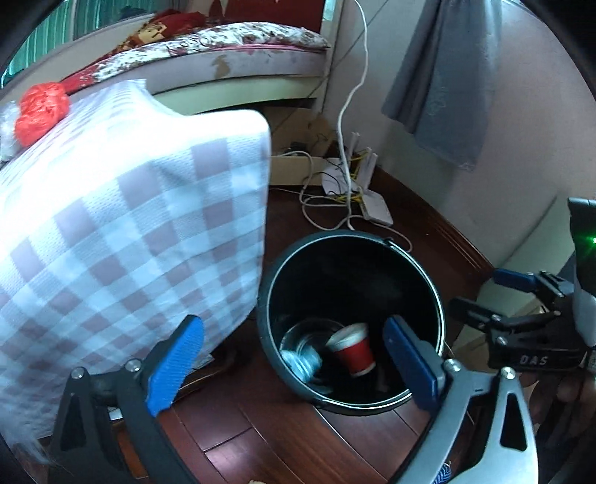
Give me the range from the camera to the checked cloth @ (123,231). 2.8 inches.
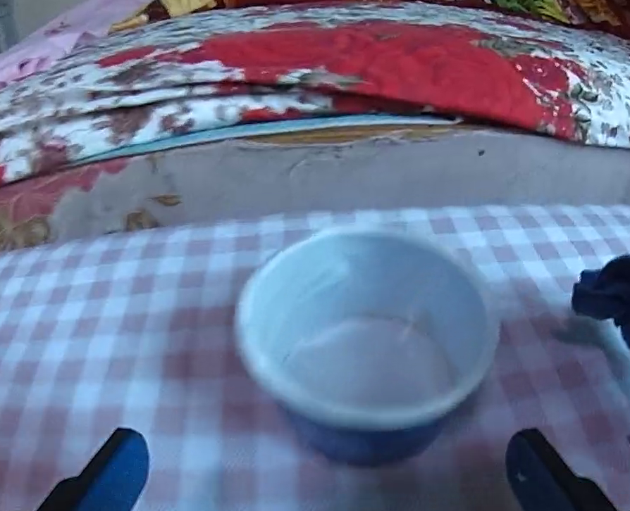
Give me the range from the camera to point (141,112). 11.7 inches.
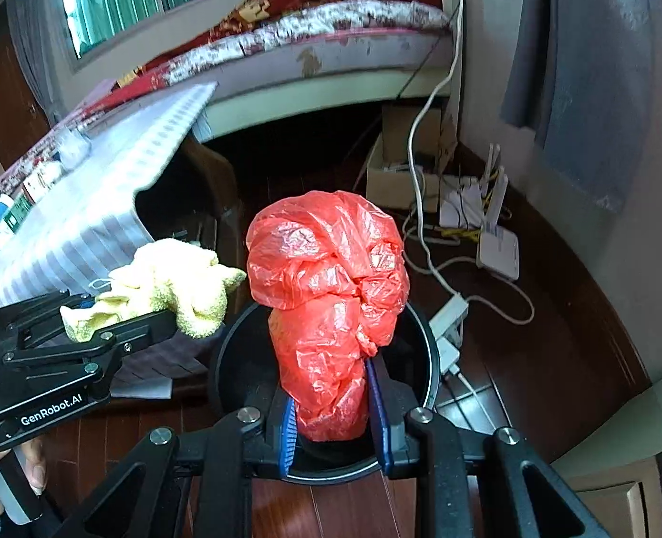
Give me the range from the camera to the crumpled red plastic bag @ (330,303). 3.8 inches.
